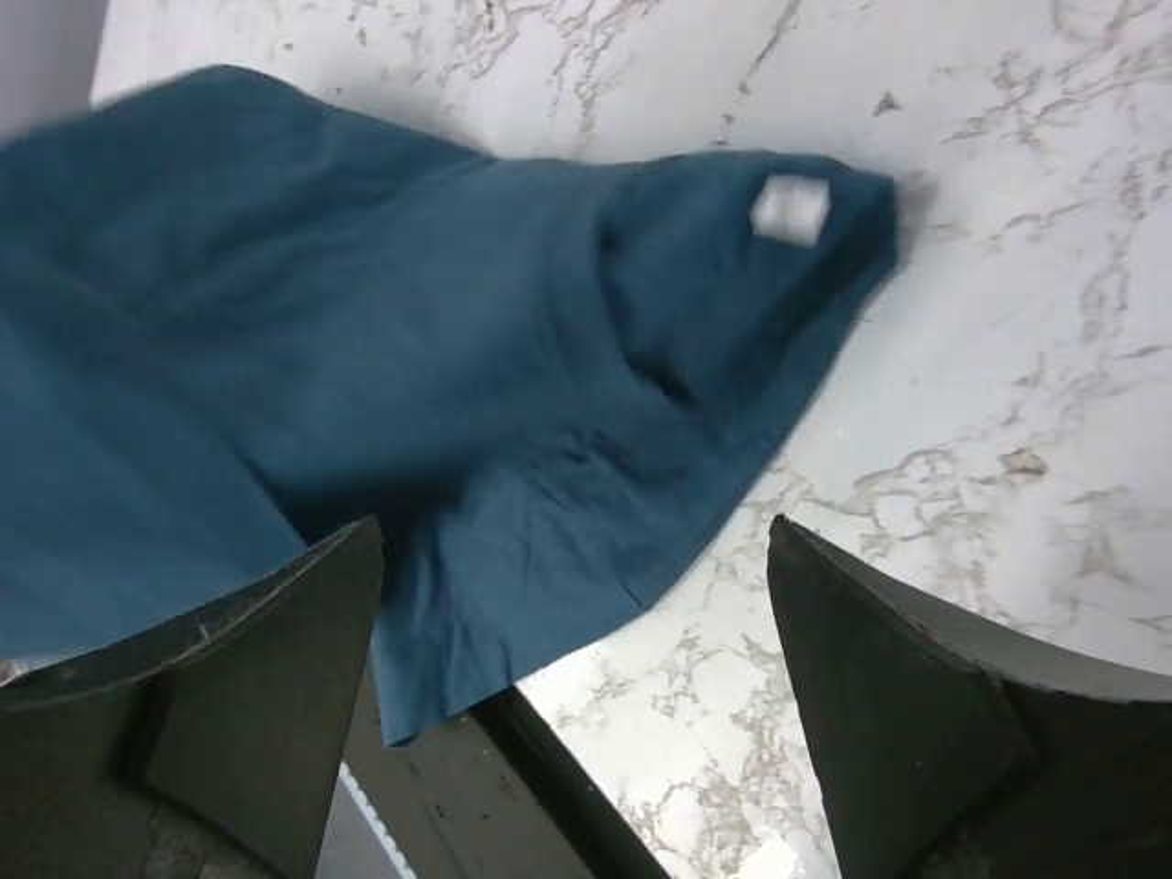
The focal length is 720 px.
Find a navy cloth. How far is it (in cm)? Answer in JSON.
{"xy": [295, 315], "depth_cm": 28.6}
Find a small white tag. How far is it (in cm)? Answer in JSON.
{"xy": [792, 209], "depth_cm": 23.3}
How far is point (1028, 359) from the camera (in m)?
0.223
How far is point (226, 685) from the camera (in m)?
0.084
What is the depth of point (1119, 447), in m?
0.210
